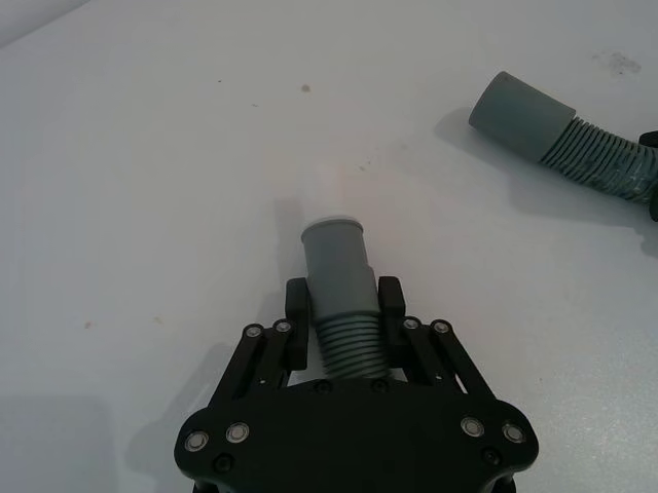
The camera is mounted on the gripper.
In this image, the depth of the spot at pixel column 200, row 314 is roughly 133 millimeters.
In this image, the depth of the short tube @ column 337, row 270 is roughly 135 millimeters.
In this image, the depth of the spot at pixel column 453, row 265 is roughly 148 millimeters.
